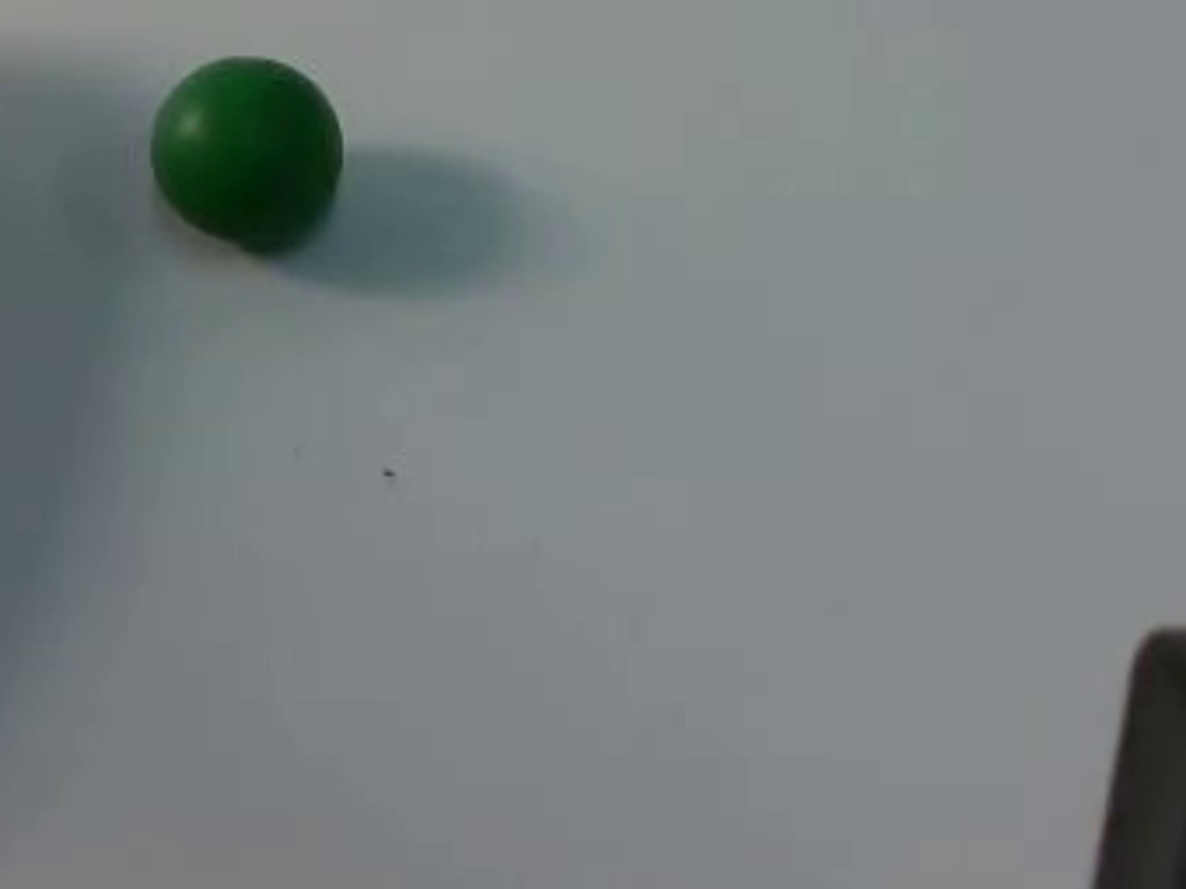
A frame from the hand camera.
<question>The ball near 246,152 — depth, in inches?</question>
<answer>Around 19 inches.</answer>
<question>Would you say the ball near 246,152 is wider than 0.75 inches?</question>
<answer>Yes.</answer>
